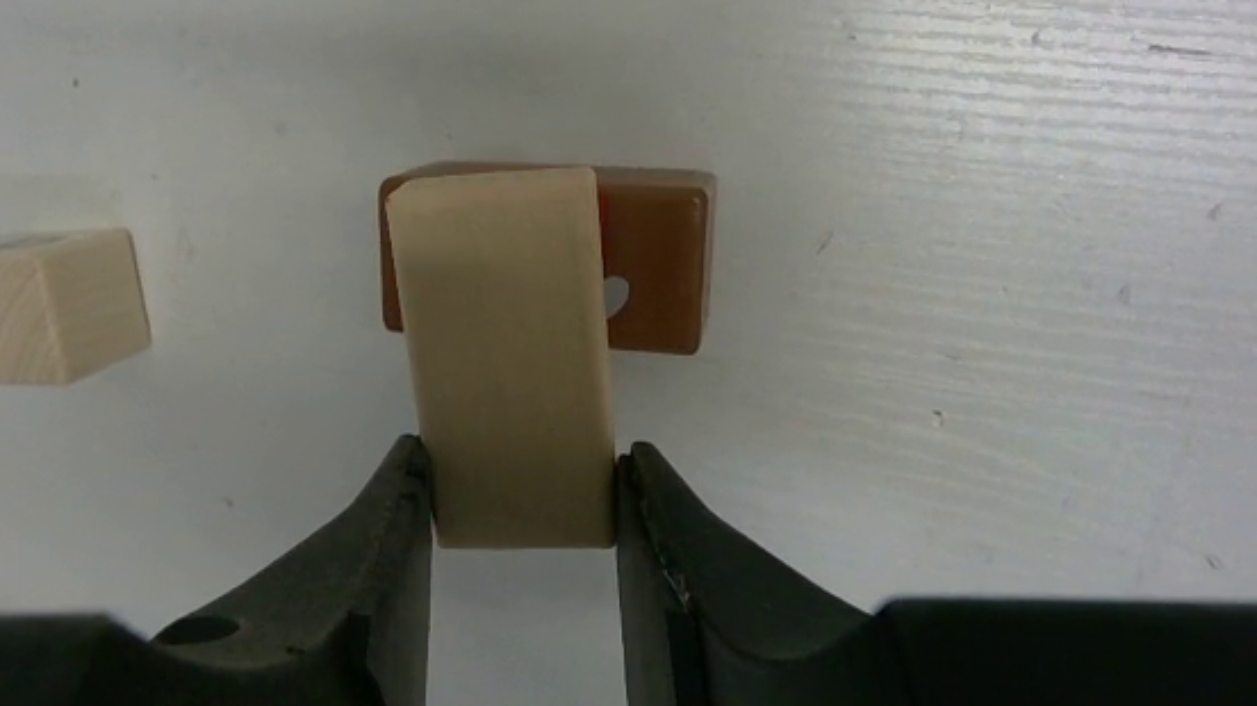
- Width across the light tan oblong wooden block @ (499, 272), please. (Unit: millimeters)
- 29 mm
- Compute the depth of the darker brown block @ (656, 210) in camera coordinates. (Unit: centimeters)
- 15.3 cm
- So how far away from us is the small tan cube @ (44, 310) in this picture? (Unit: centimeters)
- 19.0 cm
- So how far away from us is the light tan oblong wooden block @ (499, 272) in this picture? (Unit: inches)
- 5.1 in
